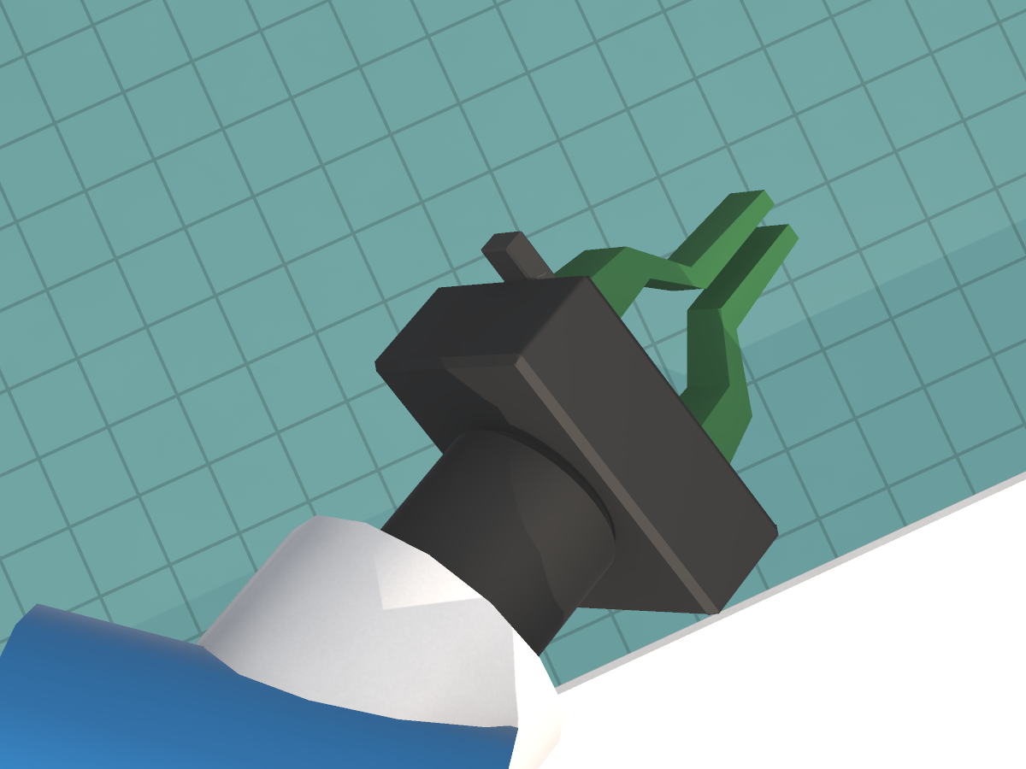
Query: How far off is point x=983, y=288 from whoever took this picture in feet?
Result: 5.1 ft
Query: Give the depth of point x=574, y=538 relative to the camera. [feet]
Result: 2.2 ft
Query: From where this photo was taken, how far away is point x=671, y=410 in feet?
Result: 2.2 ft
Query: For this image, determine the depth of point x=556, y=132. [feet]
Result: 5.2 ft
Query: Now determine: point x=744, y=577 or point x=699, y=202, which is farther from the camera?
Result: Point x=699, y=202
